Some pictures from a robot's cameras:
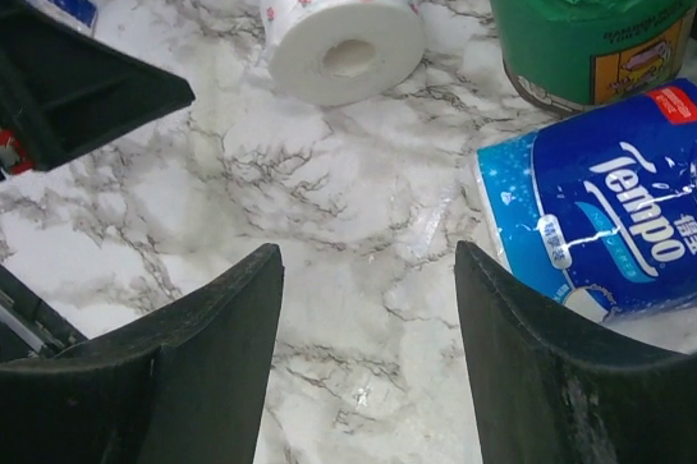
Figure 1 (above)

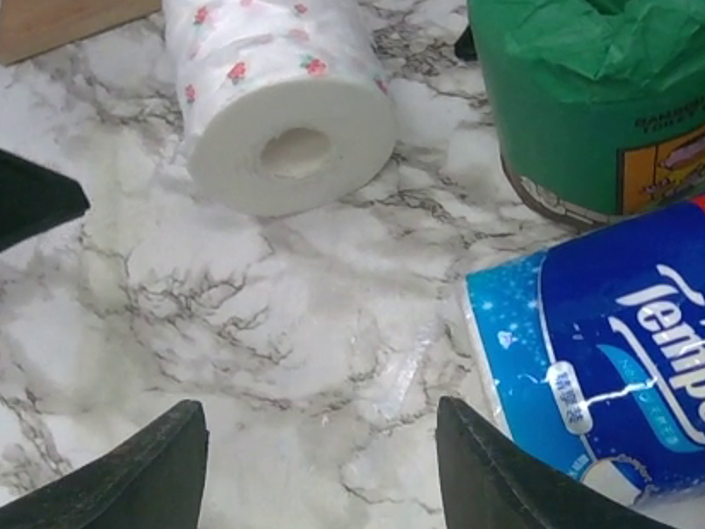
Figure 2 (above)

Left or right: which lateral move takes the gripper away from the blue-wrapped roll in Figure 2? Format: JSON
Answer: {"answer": "left"}
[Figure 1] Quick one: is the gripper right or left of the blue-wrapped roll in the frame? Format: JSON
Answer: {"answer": "left"}
